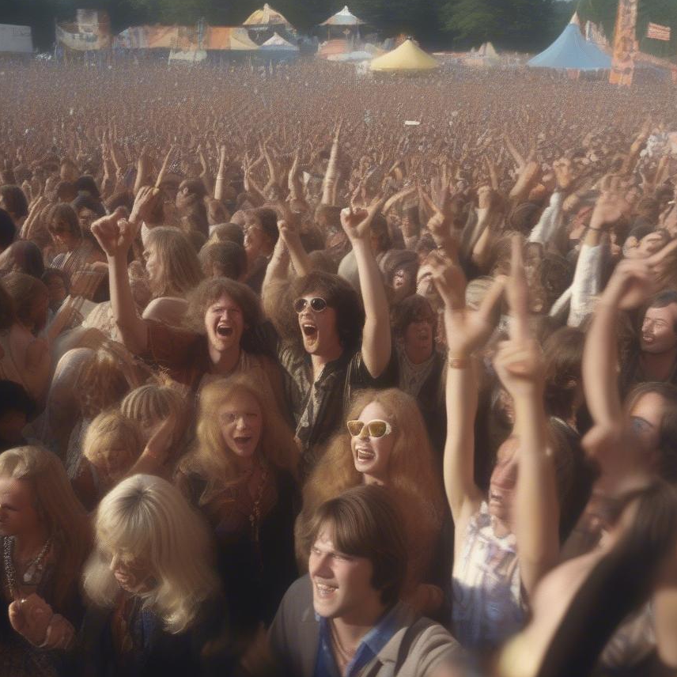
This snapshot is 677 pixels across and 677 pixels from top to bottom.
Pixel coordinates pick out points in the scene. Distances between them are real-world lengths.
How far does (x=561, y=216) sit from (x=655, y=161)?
13.5 ft

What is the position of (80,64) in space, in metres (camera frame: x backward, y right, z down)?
(-23.34, -6.70, -7.11)

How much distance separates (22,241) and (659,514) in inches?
134

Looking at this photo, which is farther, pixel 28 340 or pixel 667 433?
pixel 28 340

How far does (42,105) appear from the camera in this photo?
1420cm

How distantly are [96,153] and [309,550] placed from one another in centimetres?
837

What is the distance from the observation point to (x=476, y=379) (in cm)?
225

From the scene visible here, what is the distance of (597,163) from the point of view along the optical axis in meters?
8.43

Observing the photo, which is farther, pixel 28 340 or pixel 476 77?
pixel 476 77

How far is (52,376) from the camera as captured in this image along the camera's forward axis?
3.22 metres

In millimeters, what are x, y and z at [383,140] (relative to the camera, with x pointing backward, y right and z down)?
(-11180, 559, -2435)

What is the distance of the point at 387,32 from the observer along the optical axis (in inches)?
805

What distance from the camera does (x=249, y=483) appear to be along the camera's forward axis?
2518 mm

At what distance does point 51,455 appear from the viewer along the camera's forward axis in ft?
7.63

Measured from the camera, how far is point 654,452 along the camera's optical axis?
81.0 inches

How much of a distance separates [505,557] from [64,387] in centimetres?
163

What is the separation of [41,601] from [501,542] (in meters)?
1.04

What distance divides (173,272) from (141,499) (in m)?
1.75

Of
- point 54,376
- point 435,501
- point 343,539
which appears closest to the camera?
point 343,539

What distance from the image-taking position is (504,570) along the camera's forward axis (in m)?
2.01

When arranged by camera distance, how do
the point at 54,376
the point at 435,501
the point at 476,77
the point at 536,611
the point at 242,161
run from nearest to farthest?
the point at 536,611 < the point at 435,501 < the point at 54,376 < the point at 242,161 < the point at 476,77

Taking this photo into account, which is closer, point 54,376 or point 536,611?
point 536,611

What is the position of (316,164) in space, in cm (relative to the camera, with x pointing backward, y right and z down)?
(-864, -21, -165)
